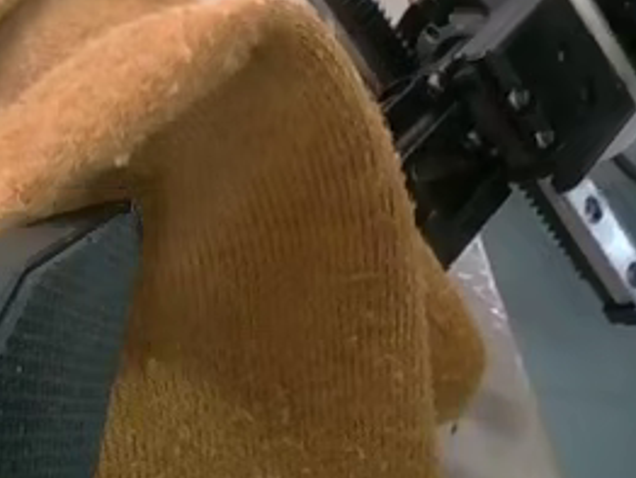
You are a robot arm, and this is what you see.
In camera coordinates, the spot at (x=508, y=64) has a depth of 19.1 centimetres.
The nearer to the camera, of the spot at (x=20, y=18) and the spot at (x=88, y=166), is the spot at (x=88, y=166).
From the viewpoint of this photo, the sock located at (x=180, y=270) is 12.2 centimetres away.
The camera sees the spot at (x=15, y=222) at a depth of 9.1 centimetres.
